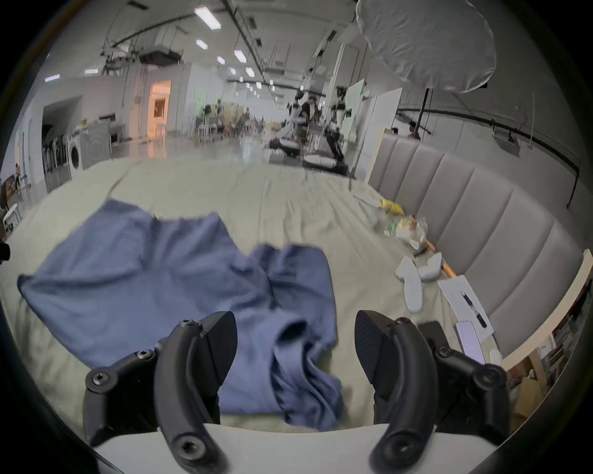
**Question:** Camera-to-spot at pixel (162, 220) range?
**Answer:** 33.5 cm

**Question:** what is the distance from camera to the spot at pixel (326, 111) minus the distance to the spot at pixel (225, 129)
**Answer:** -335.4 cm

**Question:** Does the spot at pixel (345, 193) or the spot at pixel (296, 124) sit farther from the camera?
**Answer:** the spot at pixel (296, 124)

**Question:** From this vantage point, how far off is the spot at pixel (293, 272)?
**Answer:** 31.2 cm

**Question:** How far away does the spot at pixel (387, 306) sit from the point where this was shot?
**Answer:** 28.7 cm

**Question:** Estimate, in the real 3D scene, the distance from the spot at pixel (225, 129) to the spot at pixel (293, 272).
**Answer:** 715.9 cm

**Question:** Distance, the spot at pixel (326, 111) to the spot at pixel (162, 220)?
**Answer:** 267.0 cm

